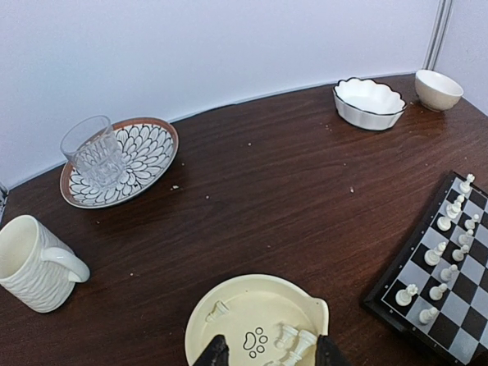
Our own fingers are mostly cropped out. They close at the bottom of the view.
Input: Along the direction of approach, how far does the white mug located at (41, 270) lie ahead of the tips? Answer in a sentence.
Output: Moving straight along its axis, the tool tip reaches the level of the white mug located at (41, 270) after 11.2 centimetres.
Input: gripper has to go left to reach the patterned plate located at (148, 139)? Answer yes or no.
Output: yes
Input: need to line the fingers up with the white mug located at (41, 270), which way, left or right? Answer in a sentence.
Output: With respect to the fingers, the white mug located at (41, 270) is located on the left.
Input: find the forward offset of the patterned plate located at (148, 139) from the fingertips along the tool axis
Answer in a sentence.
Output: Moving straight along its axis, the tool tip reaches the level of the patterned plate located at (148, 139) after 37.9 centimetres.
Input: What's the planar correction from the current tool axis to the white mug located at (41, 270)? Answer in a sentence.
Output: To center the white mug located at (41, 270) on the tool axis, the gripper moves 25.5 centimetres left and 7.4 centimetres down.
